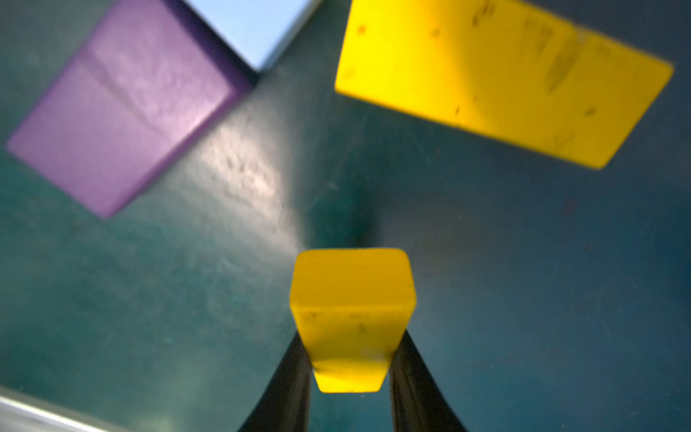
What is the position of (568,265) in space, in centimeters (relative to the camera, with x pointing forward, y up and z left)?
(12.0, -2.7, -11.2)

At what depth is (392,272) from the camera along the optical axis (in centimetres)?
6.9

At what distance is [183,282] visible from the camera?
110mm

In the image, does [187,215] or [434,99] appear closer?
[434,99]

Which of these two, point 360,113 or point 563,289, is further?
point 563,289

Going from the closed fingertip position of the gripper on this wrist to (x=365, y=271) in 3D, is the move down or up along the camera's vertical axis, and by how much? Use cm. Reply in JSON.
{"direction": "up", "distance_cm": 3.3}

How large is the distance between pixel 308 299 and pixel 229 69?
0.203 feet

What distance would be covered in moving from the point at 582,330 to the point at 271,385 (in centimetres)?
18.2

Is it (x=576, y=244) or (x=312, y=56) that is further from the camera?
(x=576, y=244)

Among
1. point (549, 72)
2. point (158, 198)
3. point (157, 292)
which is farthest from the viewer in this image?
point (157, 292)

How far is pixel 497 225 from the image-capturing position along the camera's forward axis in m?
0.106

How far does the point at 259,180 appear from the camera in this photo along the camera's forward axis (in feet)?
0.298

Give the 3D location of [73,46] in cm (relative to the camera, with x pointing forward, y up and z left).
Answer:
(7.0, 4.3, 7.9)

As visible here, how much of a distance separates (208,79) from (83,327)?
13.8 cm

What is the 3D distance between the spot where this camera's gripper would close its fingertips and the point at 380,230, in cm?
4.5

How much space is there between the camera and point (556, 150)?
81mm

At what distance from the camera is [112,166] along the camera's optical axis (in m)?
0.071

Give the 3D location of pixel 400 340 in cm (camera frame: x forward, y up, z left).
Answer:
(8.1, -4.2, -1.9)

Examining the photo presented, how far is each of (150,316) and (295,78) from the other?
125mm

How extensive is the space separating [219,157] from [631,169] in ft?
0.534

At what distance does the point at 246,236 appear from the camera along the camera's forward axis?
0.101 meters

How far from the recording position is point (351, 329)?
0.232 feet

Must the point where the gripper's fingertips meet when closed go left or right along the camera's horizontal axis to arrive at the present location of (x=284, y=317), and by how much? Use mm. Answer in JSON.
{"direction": "left", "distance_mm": 31}

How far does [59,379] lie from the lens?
0.134 m

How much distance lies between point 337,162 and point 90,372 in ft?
0.578

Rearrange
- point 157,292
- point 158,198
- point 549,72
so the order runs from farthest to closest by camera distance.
point 157,292
point 158,198
point 549,72

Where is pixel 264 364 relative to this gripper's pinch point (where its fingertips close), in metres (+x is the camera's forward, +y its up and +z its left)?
(0.045, -0.034, 0.047)
